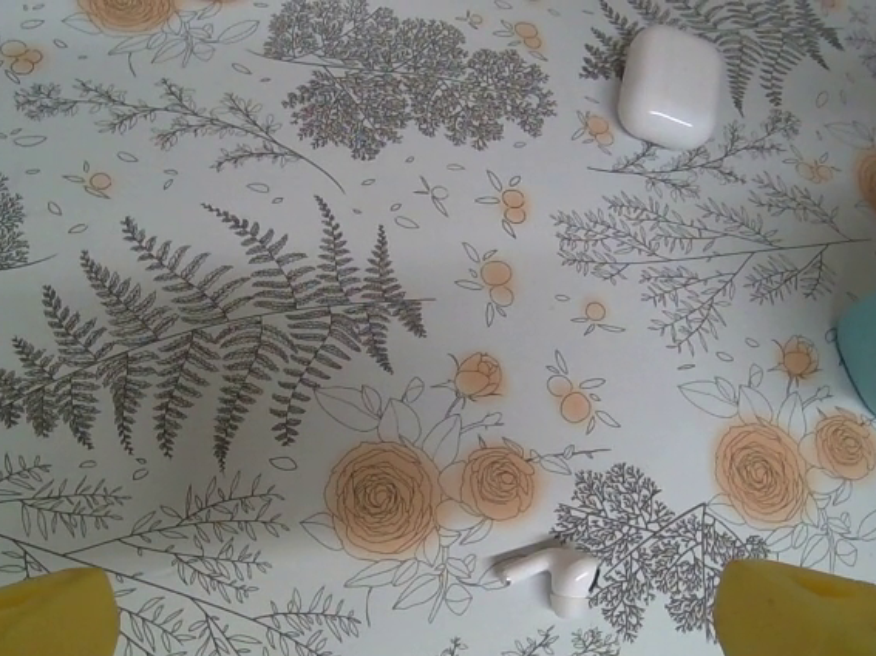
<question>Tell me if the white rounded plastic charging case would slide into a 6.6 centimeters opening without touching the sides. Yes or no?</question>
<answer>Yes</answer>
<question>what is distance of the white rounded plastic charging case to the camera
(Unit: centimetres) Reply in plain English.</question>
<answer>The camera sees the white rounded plastic charging case at a depth of 26.2 centimeters.</answer>
<question>What depth would a depth sensor at the camera report for the tiny white plastic earbud (centimetres)? Reply in plain English.</question>
<answer>From the lens, the tiny white plastic earbud is about 20.0 centimeters away.</answer>
